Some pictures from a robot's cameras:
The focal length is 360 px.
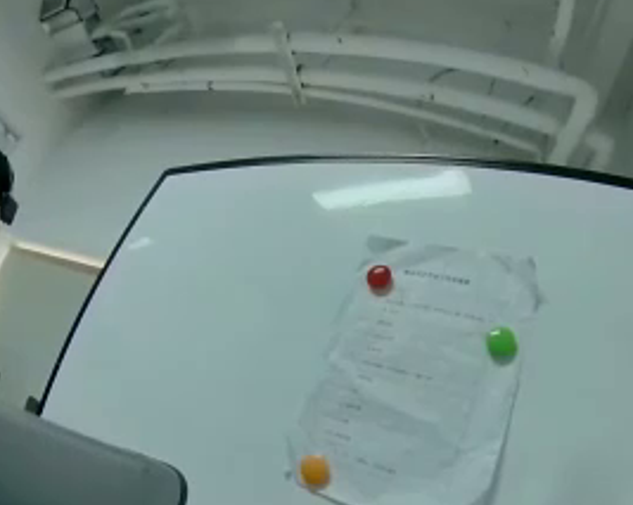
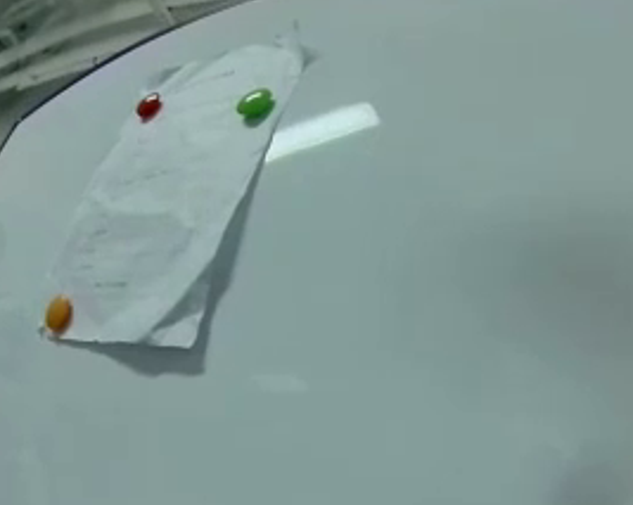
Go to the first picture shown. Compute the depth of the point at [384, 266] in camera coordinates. 40.8 cm
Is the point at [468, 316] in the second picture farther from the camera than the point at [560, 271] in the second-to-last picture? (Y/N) N
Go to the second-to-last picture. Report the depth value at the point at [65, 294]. 186.0 cm
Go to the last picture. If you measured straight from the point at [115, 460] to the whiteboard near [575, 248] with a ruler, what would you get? 28.7 cm
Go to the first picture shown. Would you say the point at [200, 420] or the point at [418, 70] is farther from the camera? The point at [418, 70]
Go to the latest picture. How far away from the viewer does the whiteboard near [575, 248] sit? 14.8 cm
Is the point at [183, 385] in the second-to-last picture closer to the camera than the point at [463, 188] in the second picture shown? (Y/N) N
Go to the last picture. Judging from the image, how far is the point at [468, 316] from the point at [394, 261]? 4.7 cm
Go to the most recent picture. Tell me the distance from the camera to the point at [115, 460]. 19.0 cm
